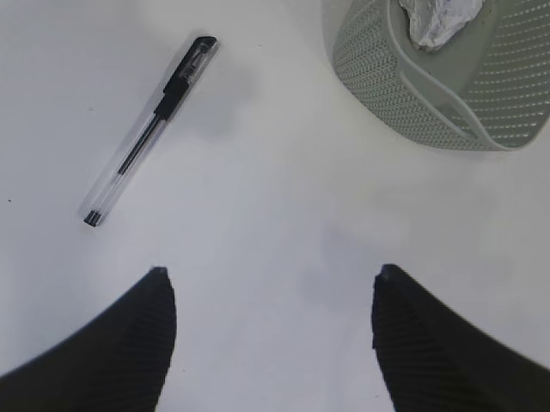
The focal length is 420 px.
I'd like the distance from the camera to the pen at (150, 130).
Answer: 28.2 cm
How far is the pen at (150, 130) from the paper at (439, 18)?
Answer: 24.5 cm
Please report the distance between the lens and the basket at (430, 94).
Answer: 26.3 cm
Which is nearer to the camera, would you say: the paper at (439, 18) or the spot at pixel (11, 358)?
Answer: The spot at pixel (11, 358)
Where along the depth axis is the spot at pixel (472, 303), counting from the camera?
Answer: 38.3 cm
Which object lies further away from the lens, the spot at pixel (253, 241) or the spot at pixel (400, 17)?
Answer: The spot at pixel (400, 17)
What distance is the spot at pixel (256, 200) from the camera at?
Answer: 31.2 cm
